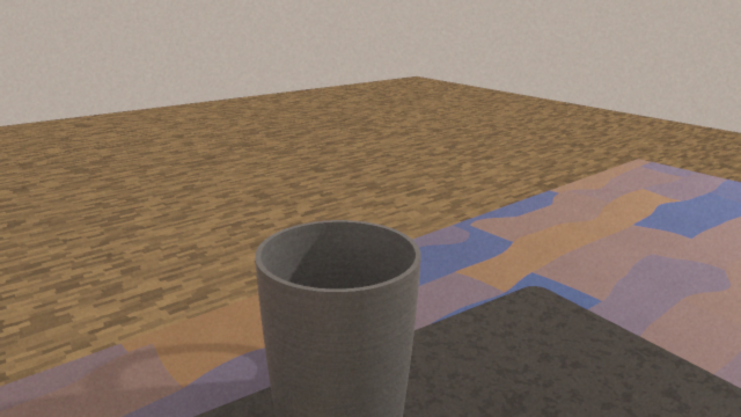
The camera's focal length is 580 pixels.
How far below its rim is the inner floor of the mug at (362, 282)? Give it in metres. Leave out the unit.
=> 0.099
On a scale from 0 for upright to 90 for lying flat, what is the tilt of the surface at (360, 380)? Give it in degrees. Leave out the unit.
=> 4
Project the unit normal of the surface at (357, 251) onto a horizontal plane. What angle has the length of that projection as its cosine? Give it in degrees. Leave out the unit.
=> 2
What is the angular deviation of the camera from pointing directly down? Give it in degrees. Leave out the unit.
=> 69
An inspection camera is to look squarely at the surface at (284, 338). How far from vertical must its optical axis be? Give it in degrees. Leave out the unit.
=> 87
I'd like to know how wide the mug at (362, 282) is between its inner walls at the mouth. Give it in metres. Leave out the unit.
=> 0.083
